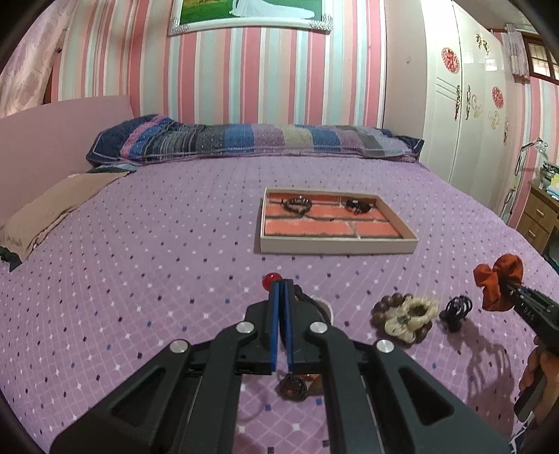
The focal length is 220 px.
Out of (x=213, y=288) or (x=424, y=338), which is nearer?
(x=424, y=338)

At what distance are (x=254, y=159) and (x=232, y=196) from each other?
0.476 metres

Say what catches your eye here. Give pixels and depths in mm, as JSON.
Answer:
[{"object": "bed", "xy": [174, 227], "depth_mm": 459}, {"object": "brick-lined tray", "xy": [335, 242], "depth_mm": 380}]

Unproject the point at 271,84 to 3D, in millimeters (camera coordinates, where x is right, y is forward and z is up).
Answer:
(-62, 1445, 1161)

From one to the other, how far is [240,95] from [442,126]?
62.19 inches

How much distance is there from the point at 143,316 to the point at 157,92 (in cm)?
189.7

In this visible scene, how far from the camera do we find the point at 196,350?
0.208 feet

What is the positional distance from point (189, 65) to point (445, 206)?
6.431 feet

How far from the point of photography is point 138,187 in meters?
0.689

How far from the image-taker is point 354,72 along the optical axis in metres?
1.403

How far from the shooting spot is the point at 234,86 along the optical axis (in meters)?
1.425

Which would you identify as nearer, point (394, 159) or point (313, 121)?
point (394, 159)

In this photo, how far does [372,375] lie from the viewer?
0.053m

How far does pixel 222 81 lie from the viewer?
1388mm

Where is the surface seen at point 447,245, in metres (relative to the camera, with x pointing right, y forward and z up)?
(0.423, 0.420, -0.041)

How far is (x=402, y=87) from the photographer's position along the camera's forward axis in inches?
48.34

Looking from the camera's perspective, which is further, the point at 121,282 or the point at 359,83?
the point at 359,83

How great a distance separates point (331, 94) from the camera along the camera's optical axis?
59.52 inches
